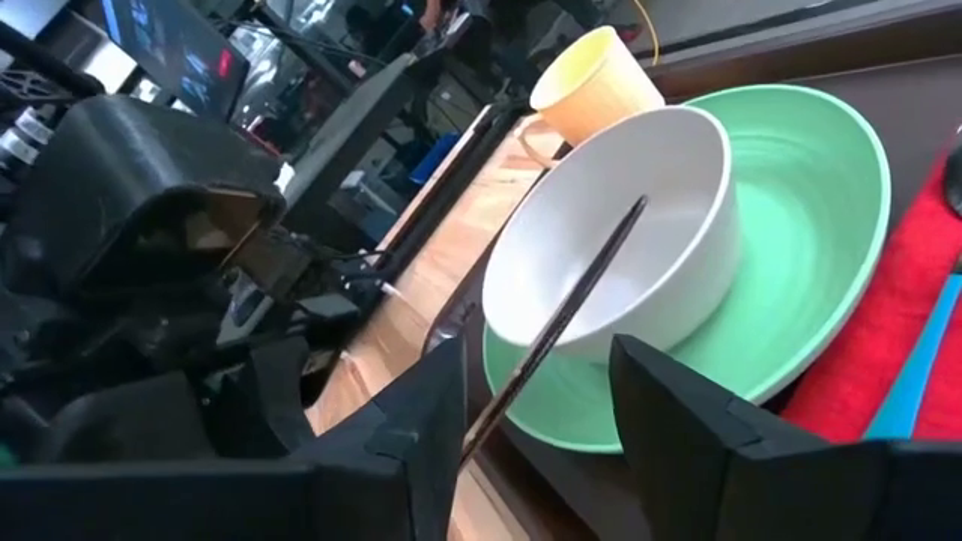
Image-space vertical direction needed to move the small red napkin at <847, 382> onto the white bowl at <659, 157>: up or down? up
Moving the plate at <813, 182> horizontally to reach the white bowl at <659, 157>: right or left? left
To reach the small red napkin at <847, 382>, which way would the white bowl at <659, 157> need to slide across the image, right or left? right
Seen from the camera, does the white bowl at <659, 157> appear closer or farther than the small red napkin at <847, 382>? farther
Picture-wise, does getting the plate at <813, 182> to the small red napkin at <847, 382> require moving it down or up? down
